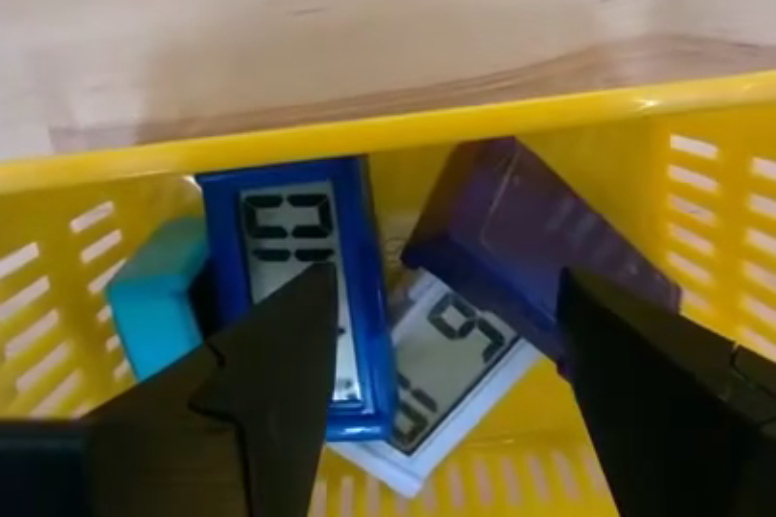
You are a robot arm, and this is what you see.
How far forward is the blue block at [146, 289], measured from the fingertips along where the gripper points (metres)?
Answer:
0.007 m.
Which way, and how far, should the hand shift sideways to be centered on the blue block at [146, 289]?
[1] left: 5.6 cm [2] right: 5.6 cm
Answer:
1
